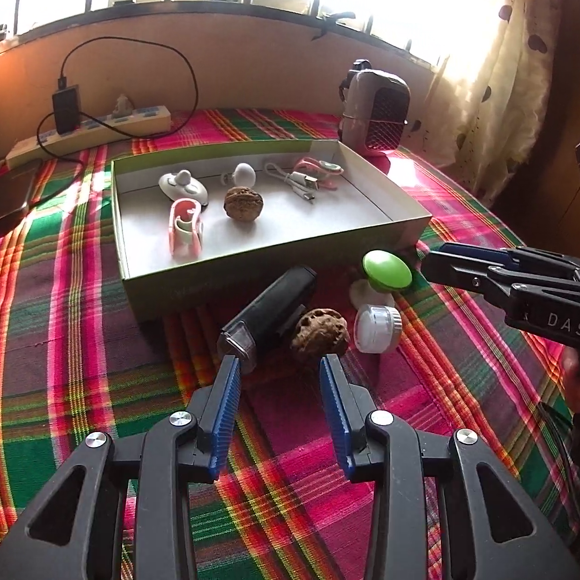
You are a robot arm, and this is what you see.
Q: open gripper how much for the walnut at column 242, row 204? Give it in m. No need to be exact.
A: Close to 0.03 m.
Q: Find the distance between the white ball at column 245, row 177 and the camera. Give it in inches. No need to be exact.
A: Looks like 9 in.
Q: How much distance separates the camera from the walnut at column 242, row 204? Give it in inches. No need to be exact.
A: I'd say 8 in.
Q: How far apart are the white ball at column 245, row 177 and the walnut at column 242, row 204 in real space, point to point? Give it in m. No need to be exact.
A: 0.04 m
